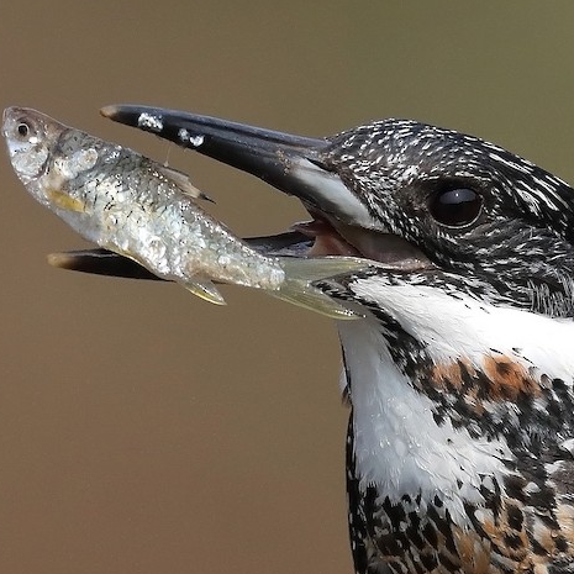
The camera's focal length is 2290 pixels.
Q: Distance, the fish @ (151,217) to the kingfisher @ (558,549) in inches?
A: 5.4 inches
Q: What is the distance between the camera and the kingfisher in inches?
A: 23.3 inches
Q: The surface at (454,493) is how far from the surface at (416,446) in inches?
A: 0.6 inches
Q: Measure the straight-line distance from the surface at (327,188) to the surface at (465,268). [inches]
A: 1.7 inches
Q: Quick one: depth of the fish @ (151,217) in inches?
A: 21.1 inches
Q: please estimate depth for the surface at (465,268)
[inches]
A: 22.6 inches
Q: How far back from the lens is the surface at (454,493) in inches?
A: 23.1 inches
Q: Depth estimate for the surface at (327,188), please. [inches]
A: 21.8 inches
